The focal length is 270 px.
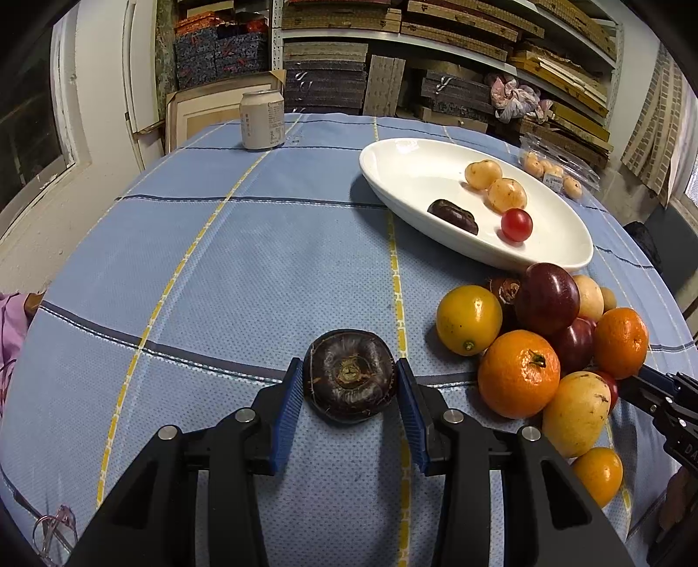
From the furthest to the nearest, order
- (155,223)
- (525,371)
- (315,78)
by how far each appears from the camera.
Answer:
(315,78) > (155,223) > (525,371)

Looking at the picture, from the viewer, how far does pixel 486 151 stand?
1.410ft

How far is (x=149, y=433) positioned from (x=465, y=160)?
42.2cm

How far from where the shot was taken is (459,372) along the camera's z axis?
5.29 inches

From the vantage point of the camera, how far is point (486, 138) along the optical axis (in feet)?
1.562

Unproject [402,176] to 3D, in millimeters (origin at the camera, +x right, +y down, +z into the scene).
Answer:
(55, -128, 263)

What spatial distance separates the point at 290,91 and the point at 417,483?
1430 millimetres

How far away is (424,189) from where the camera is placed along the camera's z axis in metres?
0.259

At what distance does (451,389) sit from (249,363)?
4.20 inches

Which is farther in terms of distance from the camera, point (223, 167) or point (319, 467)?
point (223, 167)

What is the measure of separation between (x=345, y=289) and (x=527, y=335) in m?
0.109

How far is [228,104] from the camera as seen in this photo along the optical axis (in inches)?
36.31

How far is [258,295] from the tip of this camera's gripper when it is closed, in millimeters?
72

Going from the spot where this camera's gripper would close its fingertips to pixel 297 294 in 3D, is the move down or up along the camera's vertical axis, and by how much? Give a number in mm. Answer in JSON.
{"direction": "up", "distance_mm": 36}

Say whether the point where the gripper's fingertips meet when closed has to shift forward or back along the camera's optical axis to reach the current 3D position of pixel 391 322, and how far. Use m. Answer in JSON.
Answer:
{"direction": "forward", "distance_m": 0.023}

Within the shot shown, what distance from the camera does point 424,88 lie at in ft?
3.120

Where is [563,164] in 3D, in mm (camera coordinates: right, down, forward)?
(420, -261, 353)

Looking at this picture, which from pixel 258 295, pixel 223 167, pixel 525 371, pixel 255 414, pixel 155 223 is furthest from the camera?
pixel 223 167

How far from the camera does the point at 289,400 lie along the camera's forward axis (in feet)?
0.299

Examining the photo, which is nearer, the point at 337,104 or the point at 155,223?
the point at 155,223

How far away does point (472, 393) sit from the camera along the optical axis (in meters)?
0.126

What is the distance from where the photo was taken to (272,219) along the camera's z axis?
8.36 inches

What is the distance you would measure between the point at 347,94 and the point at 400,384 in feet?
4.448

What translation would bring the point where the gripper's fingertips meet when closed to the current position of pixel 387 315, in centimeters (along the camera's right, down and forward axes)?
(2.2, -2.3, 2.6)

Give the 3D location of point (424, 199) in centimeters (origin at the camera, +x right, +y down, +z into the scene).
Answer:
(7.3, -9.6, 24.4)

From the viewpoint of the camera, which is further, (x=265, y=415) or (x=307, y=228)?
(x=307, y=228)

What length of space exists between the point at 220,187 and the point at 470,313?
26.8 cm
